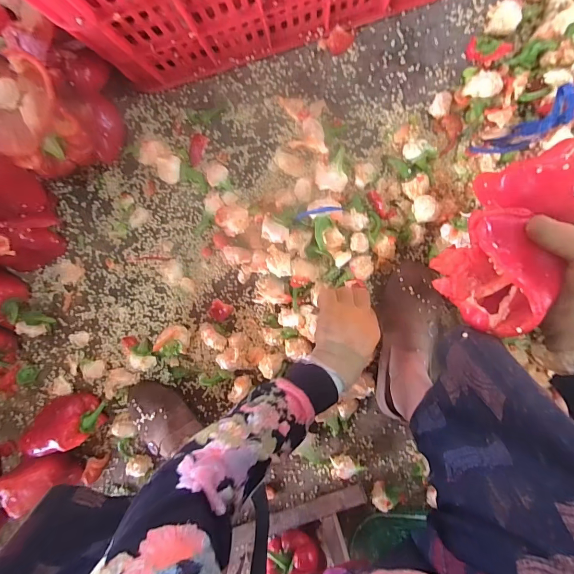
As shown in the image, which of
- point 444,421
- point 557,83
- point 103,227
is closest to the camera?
point 444,421

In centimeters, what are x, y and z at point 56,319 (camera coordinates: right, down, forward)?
(-38.8, 5.4, 59.8)

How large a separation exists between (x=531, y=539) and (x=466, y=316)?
0.615 ft

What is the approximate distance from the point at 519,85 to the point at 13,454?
3.301ft

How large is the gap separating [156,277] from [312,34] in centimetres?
43.3

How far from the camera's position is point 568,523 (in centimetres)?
18.3

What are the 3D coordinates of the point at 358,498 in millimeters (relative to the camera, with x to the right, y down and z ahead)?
(121, 356, 597)

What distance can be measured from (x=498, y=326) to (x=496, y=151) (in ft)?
0.879

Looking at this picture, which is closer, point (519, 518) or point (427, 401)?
point (519, 518)

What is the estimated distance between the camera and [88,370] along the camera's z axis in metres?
0.606

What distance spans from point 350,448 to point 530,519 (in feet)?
1.431

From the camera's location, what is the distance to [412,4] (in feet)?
1.539

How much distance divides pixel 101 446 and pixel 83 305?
25.2cm

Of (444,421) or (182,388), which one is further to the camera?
(182,388)

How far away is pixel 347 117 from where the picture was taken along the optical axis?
50.8 cm

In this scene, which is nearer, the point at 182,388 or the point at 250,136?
the point at 250,136

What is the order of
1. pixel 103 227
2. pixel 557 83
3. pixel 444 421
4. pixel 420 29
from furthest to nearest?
pixel 103 227
pixel 420 29
pixel 557 83
pixel 444 421

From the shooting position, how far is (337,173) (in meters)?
0.497

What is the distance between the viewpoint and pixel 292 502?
62.9 centimetres

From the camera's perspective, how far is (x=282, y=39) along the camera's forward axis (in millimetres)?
481

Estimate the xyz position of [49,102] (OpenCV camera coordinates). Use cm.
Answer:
(-28.4, -22.0, 41.7)

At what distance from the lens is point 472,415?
0.994 feet

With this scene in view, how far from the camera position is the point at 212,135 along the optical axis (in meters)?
0.529
